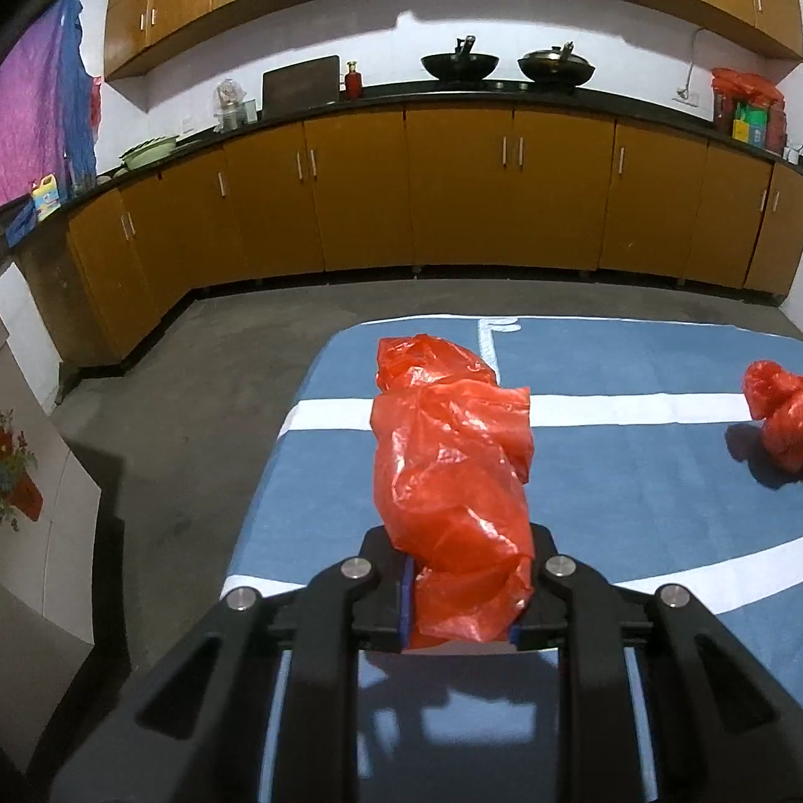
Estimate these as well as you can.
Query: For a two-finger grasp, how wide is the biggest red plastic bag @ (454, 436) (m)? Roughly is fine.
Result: 0.04
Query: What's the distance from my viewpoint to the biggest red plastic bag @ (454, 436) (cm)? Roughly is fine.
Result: 9
